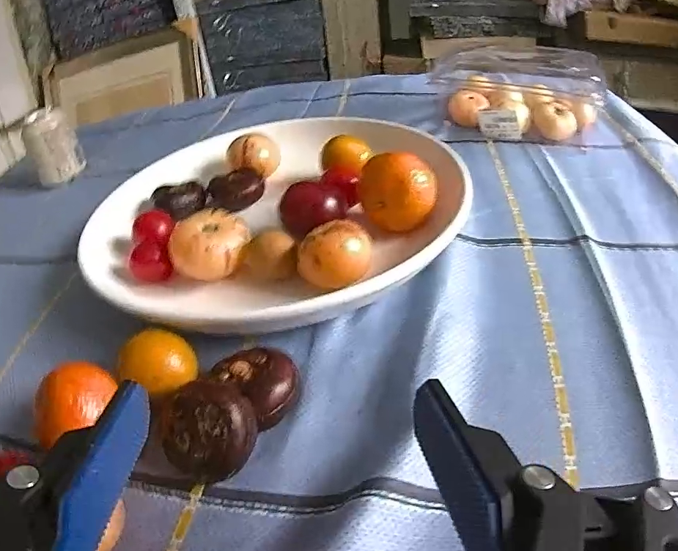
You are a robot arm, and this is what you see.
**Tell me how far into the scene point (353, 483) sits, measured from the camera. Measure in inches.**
Close to 6.3 in.

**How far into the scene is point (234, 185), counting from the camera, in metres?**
Estimated at 0.315 m.

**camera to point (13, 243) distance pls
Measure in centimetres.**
The camera is 35.5 cm from point (13, 243).

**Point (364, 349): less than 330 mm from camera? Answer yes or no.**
yes

